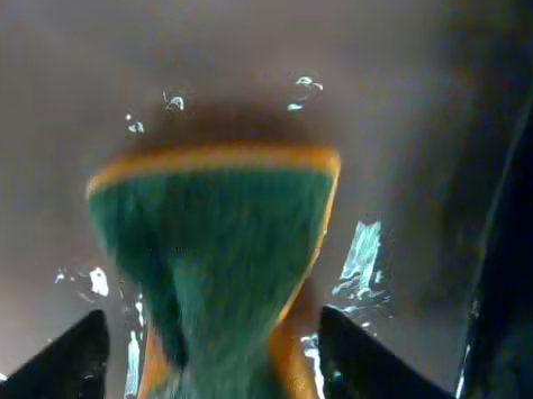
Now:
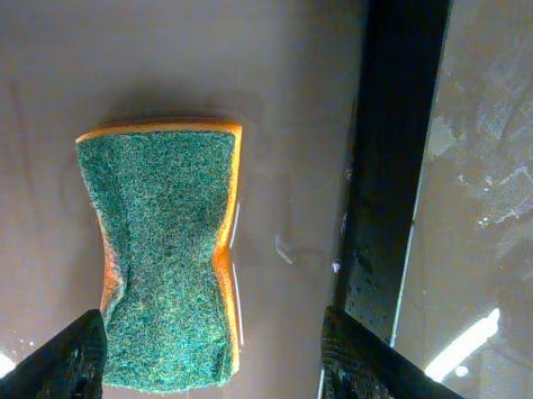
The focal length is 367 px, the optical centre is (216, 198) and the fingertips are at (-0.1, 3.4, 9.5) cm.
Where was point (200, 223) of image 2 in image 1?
[271, 302]
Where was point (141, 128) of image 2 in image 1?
[180, 163]
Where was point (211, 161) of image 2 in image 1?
[293, 215]
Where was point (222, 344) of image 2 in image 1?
out of view
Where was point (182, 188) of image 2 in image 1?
[248, 254]
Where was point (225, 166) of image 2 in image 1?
[313, 224]
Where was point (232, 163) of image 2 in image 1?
[323, 217]
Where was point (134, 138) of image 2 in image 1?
[171, 180]
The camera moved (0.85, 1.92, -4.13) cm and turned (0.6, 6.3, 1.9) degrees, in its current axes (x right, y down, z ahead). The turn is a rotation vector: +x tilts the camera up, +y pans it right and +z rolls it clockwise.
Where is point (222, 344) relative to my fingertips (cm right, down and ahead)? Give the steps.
In image 1: out of view, so can't triangulate
Depth ≈ 13.3 cm
Right of the camera = (x - centre x) * depth / focal length = (222 - 216) * 13.3 / 367 = 0.2 cm
Down from the camera = (y - centre y) * depth / focal length = (344 - 198) * 13.3 / 367 = 5.3 cm
From the fingertips = (right, down, depth) - fingertips = (0.2, 5.3, 13.3) - (-0.1, 3.4, 9.5) = (0.3, 1.9, 3.8) cm
Is that point where the fingertips would close? no
